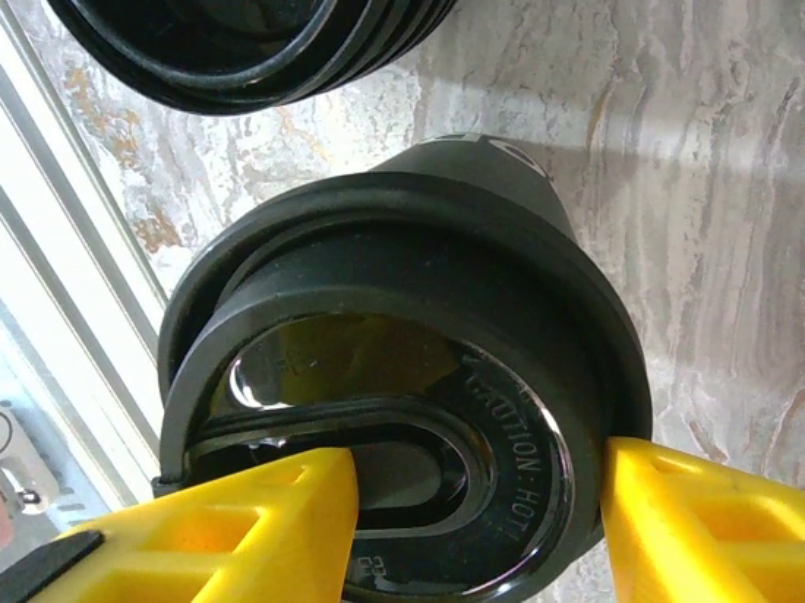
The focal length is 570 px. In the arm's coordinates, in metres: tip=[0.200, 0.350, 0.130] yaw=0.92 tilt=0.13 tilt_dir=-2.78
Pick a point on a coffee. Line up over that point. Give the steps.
Coffee: at (426, 325)
Spot straight below the gripper: (476, 468)
Gap right in the image ≈ -0.006 m
Gap up in the image ≈ 0.029 m
Image right, in the arm's axes = (cos(yaw), sin(yaw)) = (cos(0.92), sin(0.92)) = (0.606, 0.796)
Image up, in the arm's axes = (-sin(yaw), cos(yaw)) = (-0.796, 0.606)
Move = gap right × image right + gap up × image up = -0.006 × (0.606, 0.796) + 0.029 × (-0.796, 0.606) = (-0.027, 0.013) m
Target = tip + move = (0.200, 0.350) + (-0.027, 0.013) = (0.173, 0.363) m
Length of the move = √((-0.027)² + 0.013²) = 0.030 m
Already lined up (within 0.02 m)? 0.030 ≥ 0.02, so no
